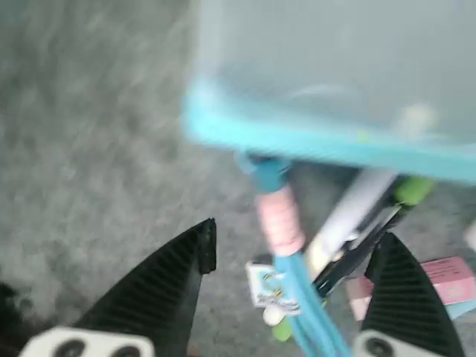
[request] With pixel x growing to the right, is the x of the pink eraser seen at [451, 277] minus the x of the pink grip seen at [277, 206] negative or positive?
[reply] positive
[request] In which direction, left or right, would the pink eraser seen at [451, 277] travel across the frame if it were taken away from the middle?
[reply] right
